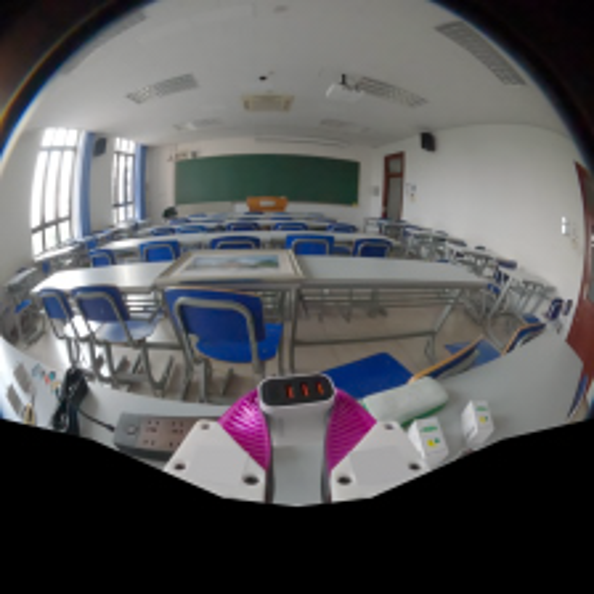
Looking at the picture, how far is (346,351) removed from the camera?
1818 mm

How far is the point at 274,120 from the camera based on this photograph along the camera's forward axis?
13.893 feet

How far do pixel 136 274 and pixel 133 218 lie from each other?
246.55 inches

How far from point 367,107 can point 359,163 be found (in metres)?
3.320

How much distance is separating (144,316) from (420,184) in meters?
5.697

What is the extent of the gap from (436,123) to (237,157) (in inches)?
205.09

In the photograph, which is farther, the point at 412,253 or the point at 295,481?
the point at 412,253

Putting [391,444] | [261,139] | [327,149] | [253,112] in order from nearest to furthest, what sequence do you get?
[391,444]
[253,112]
[261,139]
[327,149]

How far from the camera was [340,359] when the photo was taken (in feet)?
5.625

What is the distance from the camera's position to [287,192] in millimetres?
6243

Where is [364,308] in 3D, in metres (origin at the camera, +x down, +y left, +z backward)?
(0.142, -0.751, -2.519)

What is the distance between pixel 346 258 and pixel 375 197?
6402mm

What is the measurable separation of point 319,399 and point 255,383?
4.644ft

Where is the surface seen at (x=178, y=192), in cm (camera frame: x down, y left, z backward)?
(-302.6, 344.5, -562.6)

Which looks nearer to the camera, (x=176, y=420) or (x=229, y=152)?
(x=176, y=420)

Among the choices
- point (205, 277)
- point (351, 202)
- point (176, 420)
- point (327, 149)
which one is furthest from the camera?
point (351, 202)

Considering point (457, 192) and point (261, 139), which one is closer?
point (457, 192)

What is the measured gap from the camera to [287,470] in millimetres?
247

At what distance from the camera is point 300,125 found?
15.067 ft

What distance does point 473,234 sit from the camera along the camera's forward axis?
309.3cm

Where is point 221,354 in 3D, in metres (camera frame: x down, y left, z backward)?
(0.252, 0.331, -0.954)

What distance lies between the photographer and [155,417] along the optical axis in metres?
0.265

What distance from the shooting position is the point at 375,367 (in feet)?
3.079
